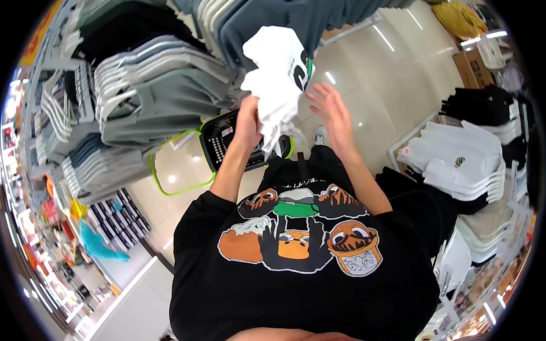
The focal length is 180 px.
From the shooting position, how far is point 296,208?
1.142 feet

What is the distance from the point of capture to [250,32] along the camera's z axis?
1.285 ft

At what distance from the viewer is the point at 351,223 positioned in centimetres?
28.9

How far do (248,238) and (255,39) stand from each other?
1.356ft

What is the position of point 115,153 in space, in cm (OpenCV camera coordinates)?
(-70.3, -7.7, 56.0)

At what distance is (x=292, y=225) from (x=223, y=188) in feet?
0.562

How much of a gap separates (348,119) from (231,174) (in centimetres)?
27.1

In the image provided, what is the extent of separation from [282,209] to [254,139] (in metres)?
0.151

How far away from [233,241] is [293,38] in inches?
17.19

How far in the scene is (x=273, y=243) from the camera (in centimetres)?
26.1

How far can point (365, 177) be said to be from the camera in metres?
0.353

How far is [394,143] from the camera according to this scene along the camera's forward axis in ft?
4.324

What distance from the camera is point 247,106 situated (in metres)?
0.289

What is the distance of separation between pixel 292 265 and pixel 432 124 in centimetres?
136.2

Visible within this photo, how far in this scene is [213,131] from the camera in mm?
1037

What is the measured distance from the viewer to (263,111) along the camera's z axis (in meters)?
0.276

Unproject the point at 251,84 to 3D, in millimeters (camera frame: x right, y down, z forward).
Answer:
(-36, -146, 277)

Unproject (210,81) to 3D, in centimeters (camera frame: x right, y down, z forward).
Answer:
(-21.1, -30.5, 52.7)
